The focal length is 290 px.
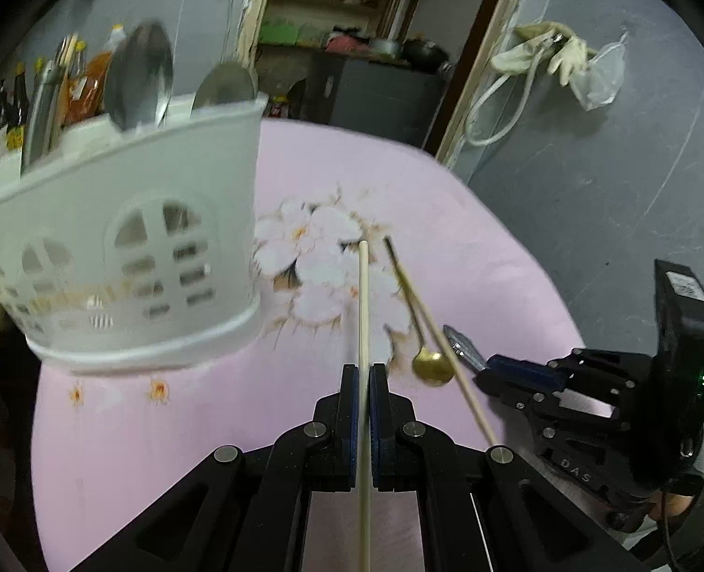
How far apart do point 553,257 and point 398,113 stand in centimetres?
88.9

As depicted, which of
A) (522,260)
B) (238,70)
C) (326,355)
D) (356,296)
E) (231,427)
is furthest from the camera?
(522,260)

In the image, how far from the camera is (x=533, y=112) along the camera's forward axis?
0.646m

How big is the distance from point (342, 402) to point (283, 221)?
186mm

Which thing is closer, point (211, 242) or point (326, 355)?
point (211, 242)

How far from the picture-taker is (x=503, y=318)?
0.226 meters

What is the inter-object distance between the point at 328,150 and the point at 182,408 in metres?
0.355

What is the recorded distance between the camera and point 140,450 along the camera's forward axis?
3.86 inches

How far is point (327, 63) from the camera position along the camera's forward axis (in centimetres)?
99.6

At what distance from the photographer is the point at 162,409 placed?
0.118 meters

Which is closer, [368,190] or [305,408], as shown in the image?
[305,408]

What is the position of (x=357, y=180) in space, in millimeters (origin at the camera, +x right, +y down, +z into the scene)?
(6, -127, 326)

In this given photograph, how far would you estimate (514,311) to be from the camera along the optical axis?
0.236 m

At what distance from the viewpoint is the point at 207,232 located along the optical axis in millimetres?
101

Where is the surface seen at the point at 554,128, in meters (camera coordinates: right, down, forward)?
(0.595, -0.480, 0.592)

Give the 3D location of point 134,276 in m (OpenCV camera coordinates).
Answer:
(-0.088, -0.005, 0.090)

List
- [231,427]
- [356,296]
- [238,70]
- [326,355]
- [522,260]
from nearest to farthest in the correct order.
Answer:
[238,70] < [231,427] < [326,355] < [356,296] < [522,260]

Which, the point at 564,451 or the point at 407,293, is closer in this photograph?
the point at 564,451

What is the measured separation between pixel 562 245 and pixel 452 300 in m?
0.673

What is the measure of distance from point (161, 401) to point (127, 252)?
87 millimetres

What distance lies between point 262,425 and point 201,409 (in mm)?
34

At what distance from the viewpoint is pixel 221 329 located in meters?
0.141

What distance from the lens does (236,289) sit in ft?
0.441
